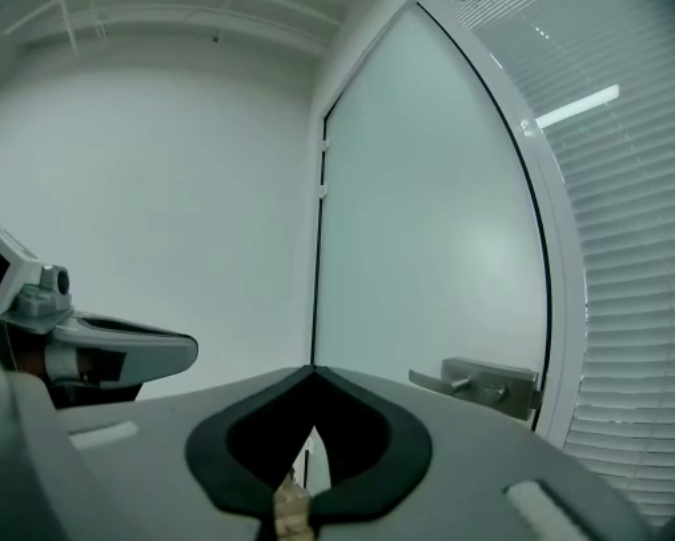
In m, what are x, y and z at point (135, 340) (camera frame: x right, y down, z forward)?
(-0.117, 0.041, 0.081)

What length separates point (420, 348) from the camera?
42.3cm

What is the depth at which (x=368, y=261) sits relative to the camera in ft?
2.09

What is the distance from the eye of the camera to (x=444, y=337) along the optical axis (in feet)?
1.23

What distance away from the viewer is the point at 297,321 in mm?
973

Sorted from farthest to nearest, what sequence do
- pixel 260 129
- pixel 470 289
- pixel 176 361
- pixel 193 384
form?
pixel 260 129, pixel 193 384, pixel 470 289, pixel 176 361

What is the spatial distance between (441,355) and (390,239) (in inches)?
12.65

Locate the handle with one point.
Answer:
[482,385]

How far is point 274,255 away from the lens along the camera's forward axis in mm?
1074

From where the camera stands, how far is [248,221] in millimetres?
1022

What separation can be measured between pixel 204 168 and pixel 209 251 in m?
0.49

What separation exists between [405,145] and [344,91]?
793 millimetres

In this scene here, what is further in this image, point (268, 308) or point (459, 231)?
point (268, 308)

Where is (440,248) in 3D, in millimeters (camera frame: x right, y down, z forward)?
(221, -47, 413)

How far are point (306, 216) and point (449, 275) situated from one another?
820 mm

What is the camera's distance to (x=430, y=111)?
1.426 ft

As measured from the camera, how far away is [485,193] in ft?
1.07

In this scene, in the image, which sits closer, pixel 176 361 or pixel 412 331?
pixel 176 361
